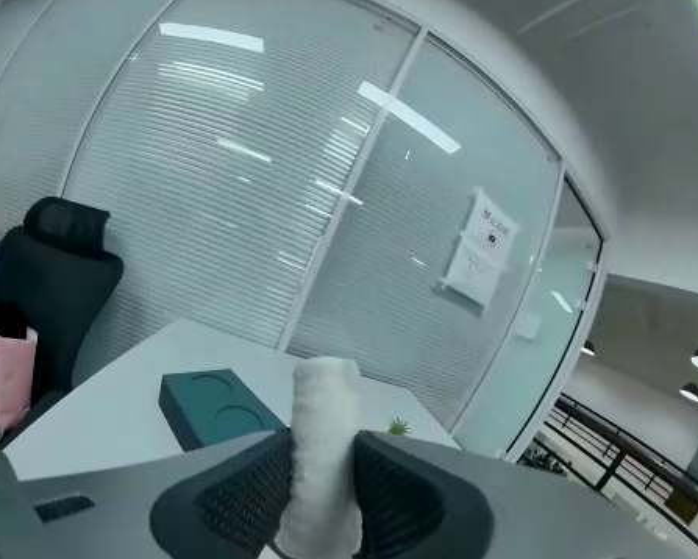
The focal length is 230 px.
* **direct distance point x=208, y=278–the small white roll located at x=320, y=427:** 0.847m.
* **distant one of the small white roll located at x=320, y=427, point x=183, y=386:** Point x=183, y=386.
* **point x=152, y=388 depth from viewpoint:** 0.347m.
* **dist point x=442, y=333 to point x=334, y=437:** 1.109m.
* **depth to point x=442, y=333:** 1.086m.
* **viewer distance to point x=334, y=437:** 0.091m.
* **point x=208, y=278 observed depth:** 0.773m.
